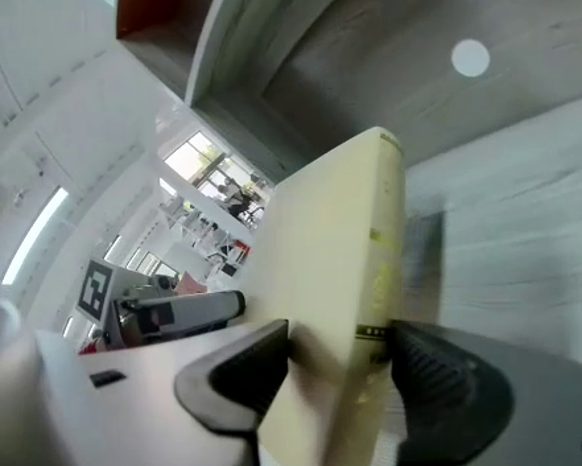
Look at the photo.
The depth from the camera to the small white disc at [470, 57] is 13 cm.
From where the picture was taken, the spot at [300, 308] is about 11 cm away.
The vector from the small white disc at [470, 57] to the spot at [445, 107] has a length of 8 cm.
